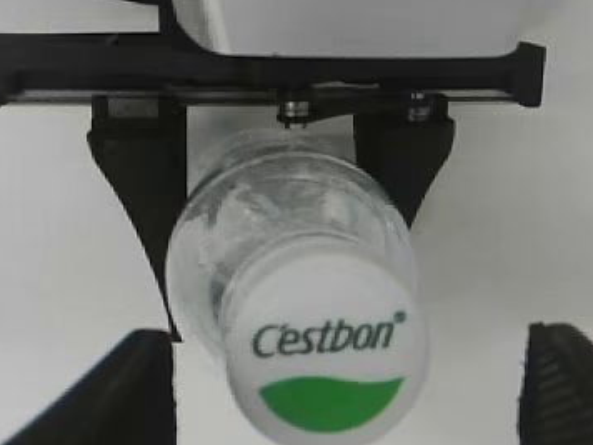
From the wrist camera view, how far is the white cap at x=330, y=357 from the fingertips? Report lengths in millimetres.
about 13 millimetres
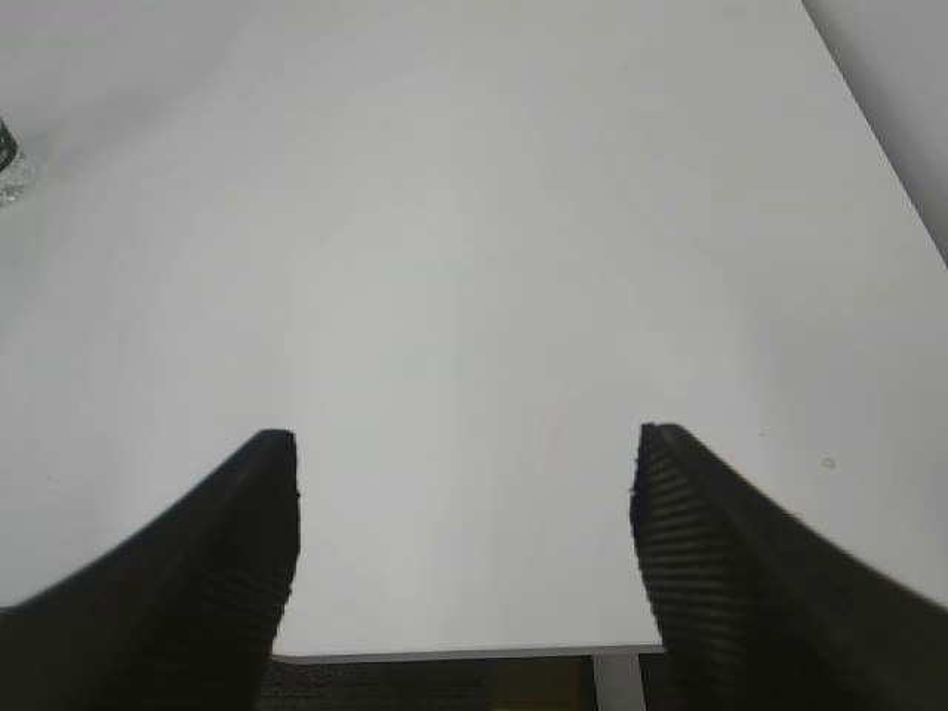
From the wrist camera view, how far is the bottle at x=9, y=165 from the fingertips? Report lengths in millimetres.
about 447 millimetres
